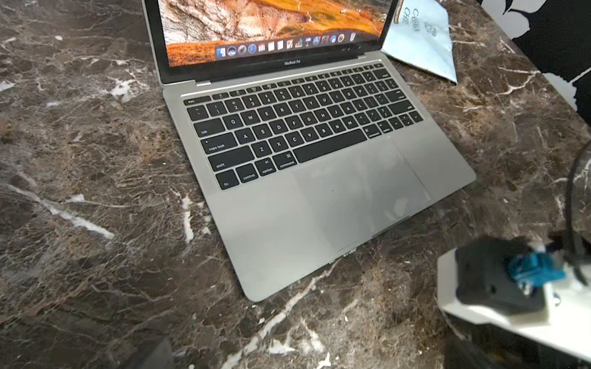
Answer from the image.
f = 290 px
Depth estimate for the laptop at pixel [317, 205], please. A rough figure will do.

279 mm

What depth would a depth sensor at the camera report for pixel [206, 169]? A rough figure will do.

265 mm

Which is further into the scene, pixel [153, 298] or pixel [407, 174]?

pixel [407, 174]

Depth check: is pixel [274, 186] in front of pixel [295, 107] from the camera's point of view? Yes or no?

yes

